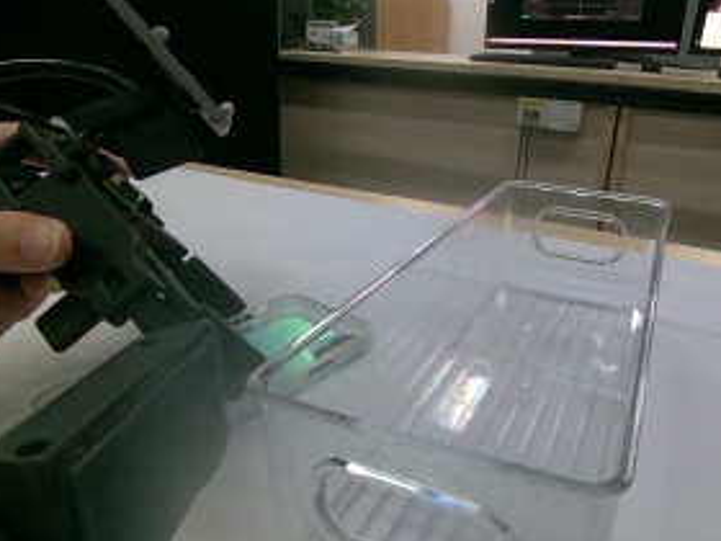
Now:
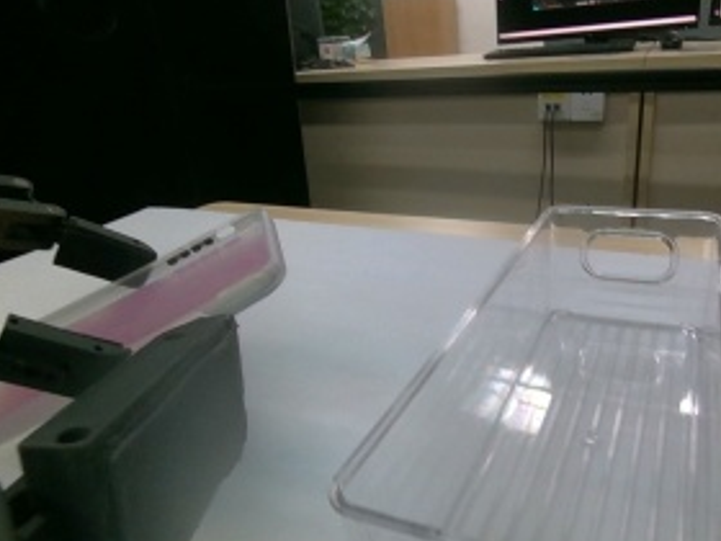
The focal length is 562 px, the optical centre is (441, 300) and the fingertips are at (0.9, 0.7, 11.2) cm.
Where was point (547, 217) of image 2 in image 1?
[502, 189]
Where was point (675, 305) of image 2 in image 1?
[620, 290]
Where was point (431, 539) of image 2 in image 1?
[346, 427]
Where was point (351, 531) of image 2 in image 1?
[265, 421]
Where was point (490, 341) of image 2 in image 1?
[436, 304]
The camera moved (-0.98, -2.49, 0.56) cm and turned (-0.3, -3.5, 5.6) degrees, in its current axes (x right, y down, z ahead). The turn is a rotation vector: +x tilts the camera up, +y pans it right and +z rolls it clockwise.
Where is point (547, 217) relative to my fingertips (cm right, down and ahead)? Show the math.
Same point in image 1: (502, 189)
Lens distortion: small
Corrected for the turn = (502, 189) rotated by (0.3, 3.5, -5.6) degrees = (526, 178)
Disparity in y = 178 - 217 = -39 px
Pixels from centre = 178 - 300 = -122 px
Depth = (focal length × move down - pixels from centre × move ahead) / disparity = (562 × (-2.49) - (-122) × 0.56) / (-39) = (-1399.38 - (-68.32)) / (-39) = -1331.06 / (-39) = 34.1 cm
Right of the camera = (x - centre x) × depth / focal length = (547 - 441) × 34.1 / 562 = 6.4 cm
Down from the camera = (y - centre y) × depth / focal length = (217 - 300) × 34.1 / 562 = -5.0 cm
From the fingertips = (right, down, depth) - fingertips = (6.4, -5.0, 34.1) - (0.9, 0.7, 11.2) = (5.5, -5.7, 22.9) cm
Between the fingers? no
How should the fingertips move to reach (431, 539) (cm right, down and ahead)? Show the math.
Same point in image 1: (346, 427)
Lens distortion: small
Corrected for the turn = (346, 427) rotated by (0.3, 3.5, -5.6) degrees = (394, 430)
Disparity in y = 430 - 539 = -109 px
Pixels from centre = 430 - 300 = 130 px
Depth = (focal length × move down - pixels from centre × move ahead) / disparity = (562 × (-2.49) - 130 × 0.56) / (-109) = (-1399.38 - 72.8) / (-109) = -1472.18 / (-109) = 13.5 cm
Right of the camera = (x - centre x) × depth / focal length = (431 - 441) × 13.5 / 562 = -0.2 cm
Down from the camera = (y - centre y) × depth / focal length = (539 - 300) × 13.5 / 562 = 5.7 cm
From the fingertips = (right, down, depth) - fingertips = (-0.2, 5.7, 13.5) - (0.9, 0.7, 11.2) = (-1.1, 5.0, 2.3) cm
Between the fingers? no
